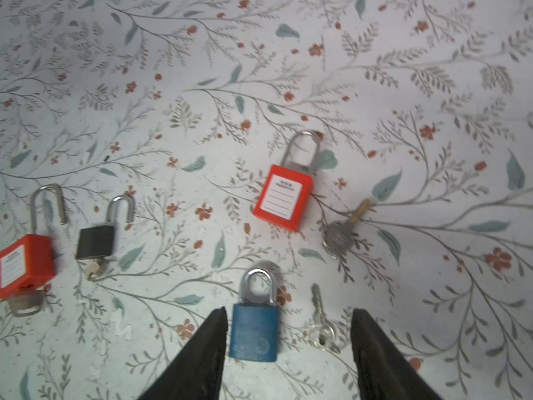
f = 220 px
fingertip-to-blue padlock at pixel (254, 334) distance:
9.2 cm
Wrist image vertical direction from the gripper axis for the small silver key at pixel (321, 329):
down
gripper lateral delta to the larger key at pixel (340, 232):
4.4 cm to the right
